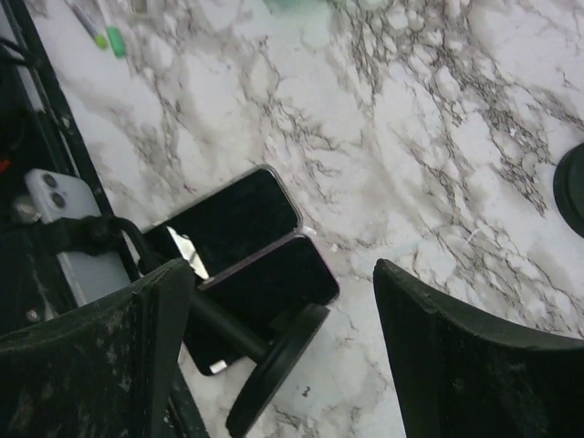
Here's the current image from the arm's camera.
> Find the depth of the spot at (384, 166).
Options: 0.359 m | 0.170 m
0.359 m
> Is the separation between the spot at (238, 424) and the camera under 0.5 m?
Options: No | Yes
Yes
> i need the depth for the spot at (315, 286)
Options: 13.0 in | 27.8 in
13.0 in
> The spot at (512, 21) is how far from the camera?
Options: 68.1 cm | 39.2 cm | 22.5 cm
39.2 cm
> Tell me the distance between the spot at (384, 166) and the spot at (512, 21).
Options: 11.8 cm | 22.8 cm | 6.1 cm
22.8 cm
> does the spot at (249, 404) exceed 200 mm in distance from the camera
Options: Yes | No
Yes
